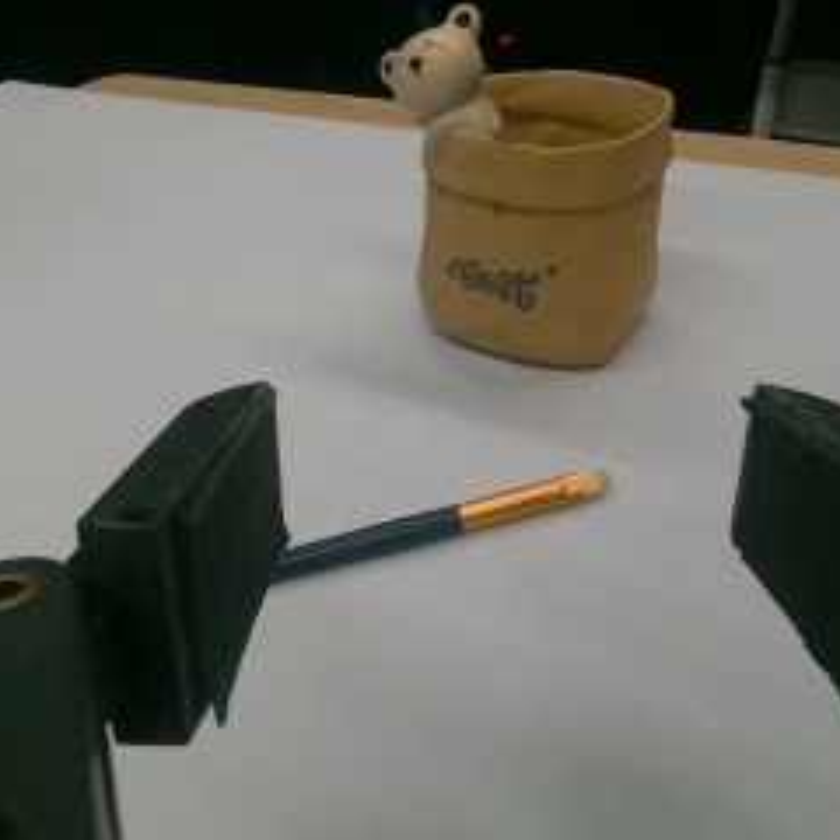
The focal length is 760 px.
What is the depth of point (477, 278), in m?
0.246
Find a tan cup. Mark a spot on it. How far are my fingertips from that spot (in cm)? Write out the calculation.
Where the fingertips would meet: at (510, 464), depth ≈ 11.2 cm
Tan cup: at (547, 194), depth ≈ 21.8 cm
Ahead = object depth − fingertip depth = 21.8 − 11.2 = 10.6 cm
Right of the fingertips ≈ 1.9 cm
Down from the fingertips ≈ -7.1 cm
Distance = √(ahead² + right² + down²) = √(10.6² + 1.9² + (-7.1)²) = 12.9 cm
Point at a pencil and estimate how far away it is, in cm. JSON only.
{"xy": [442, 523], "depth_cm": 20.4}
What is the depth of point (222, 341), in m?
0.293
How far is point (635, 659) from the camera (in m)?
0.175
